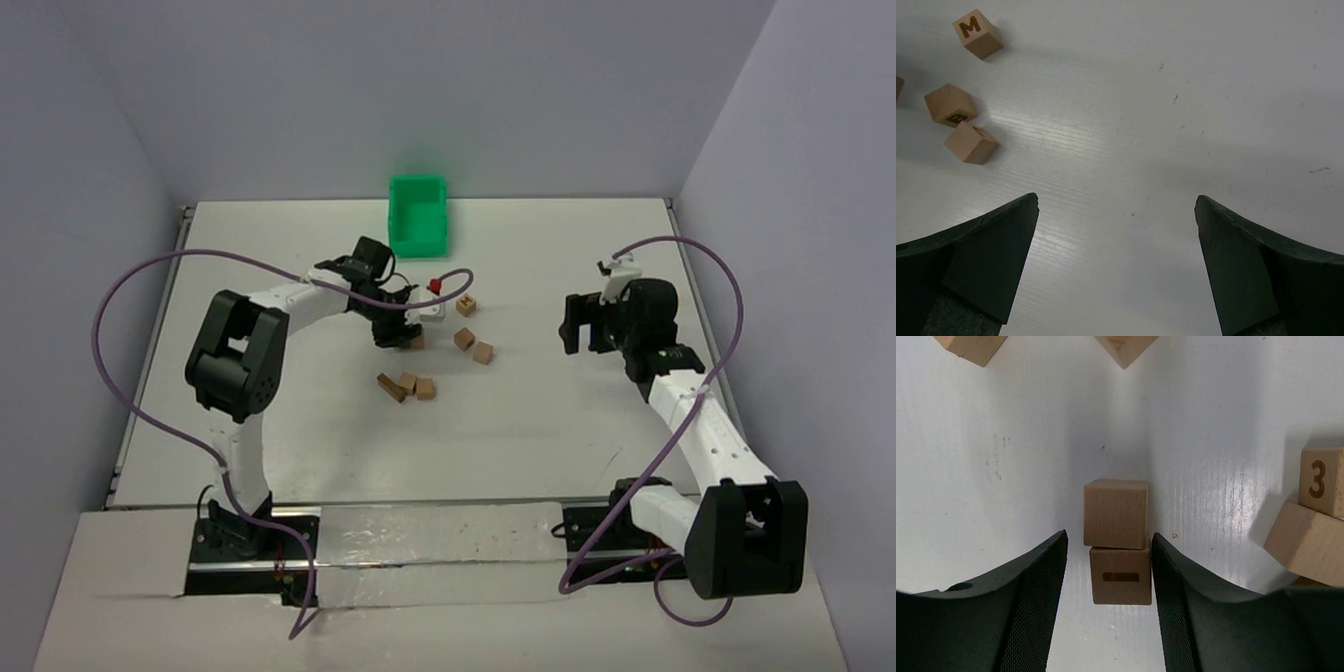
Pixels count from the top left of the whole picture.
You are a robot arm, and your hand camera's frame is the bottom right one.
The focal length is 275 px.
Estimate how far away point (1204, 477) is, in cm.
14.9
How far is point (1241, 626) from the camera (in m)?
0.047
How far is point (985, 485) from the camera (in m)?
0.166
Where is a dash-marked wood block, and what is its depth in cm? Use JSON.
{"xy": [1120, 576], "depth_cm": 13.4}
